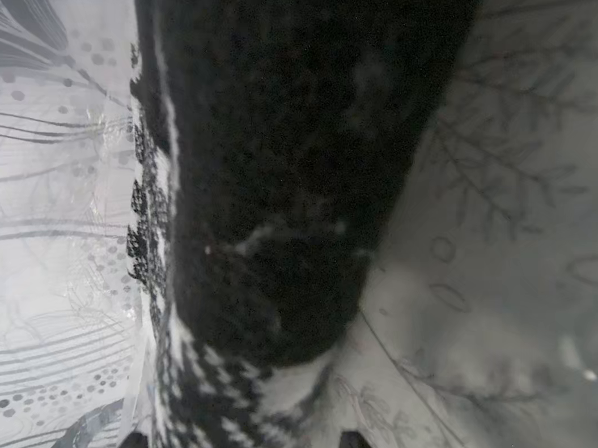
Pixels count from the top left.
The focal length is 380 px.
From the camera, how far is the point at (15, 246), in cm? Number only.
46.7
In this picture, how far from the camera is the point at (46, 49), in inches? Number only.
16.3
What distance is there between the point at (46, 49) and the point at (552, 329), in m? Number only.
0.525
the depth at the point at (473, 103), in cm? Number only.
9.3
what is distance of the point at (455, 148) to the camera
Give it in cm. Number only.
9.7
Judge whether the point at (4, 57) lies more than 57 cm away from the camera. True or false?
false
